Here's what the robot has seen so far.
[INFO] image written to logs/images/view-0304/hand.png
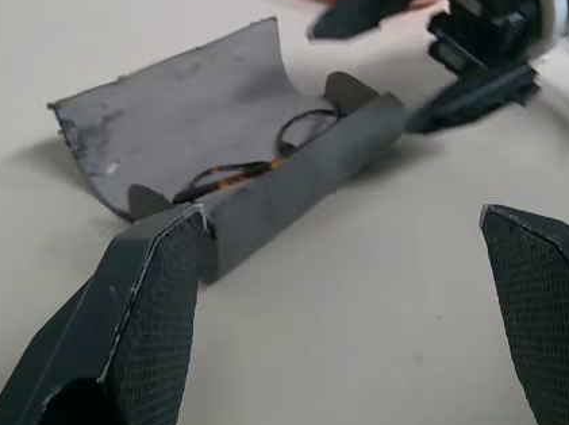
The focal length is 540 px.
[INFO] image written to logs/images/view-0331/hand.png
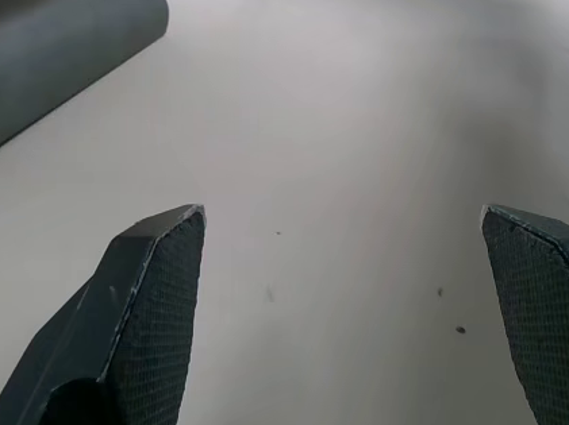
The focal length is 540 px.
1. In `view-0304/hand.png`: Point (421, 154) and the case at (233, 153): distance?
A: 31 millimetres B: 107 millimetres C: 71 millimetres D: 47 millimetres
B
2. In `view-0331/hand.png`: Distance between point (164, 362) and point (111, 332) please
15 millimetres
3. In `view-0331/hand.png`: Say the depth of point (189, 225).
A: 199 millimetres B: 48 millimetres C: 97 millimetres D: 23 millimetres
C
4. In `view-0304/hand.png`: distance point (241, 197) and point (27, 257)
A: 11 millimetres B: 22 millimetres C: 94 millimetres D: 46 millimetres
C
